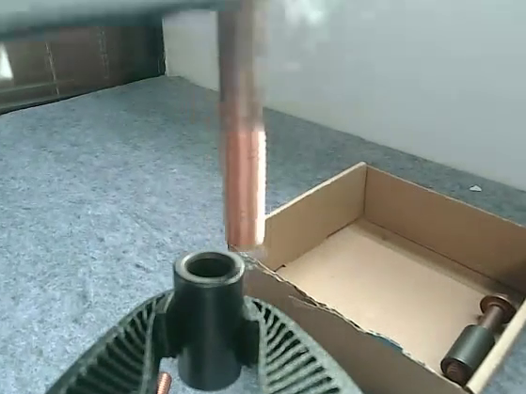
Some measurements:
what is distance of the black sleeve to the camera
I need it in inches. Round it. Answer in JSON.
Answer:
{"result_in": 4}
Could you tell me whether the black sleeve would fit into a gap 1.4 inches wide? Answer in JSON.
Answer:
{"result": true}
